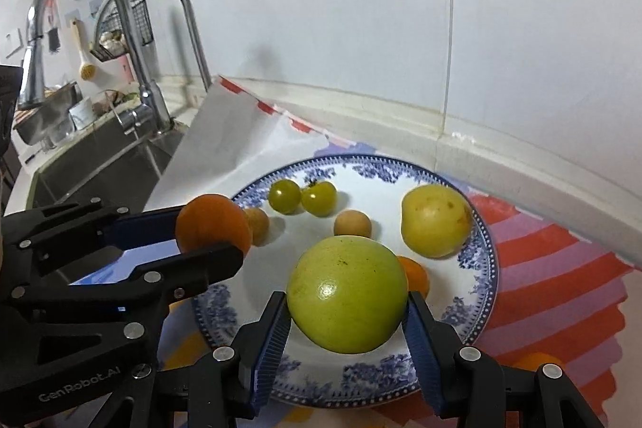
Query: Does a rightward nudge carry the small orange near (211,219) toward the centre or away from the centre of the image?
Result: Toward the centre.
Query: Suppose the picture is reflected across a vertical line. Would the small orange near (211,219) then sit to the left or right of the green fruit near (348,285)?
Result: Right.
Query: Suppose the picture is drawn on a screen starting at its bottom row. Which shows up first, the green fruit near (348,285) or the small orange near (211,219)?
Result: The green fruit.
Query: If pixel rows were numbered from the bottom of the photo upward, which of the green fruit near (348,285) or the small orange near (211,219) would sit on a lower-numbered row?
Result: The green fruit.
